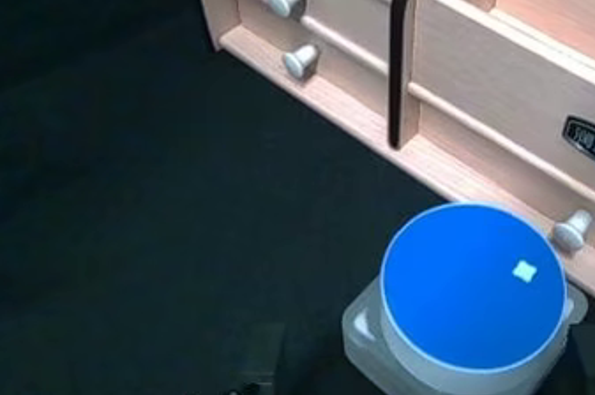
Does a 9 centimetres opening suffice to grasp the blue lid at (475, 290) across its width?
yes
